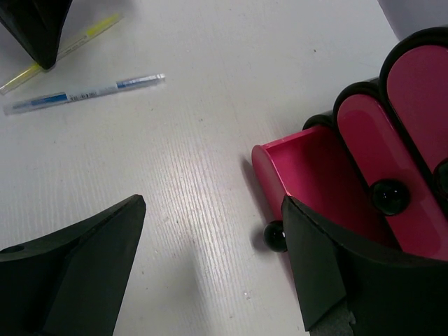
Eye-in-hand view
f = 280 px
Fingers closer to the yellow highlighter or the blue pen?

the blue pen

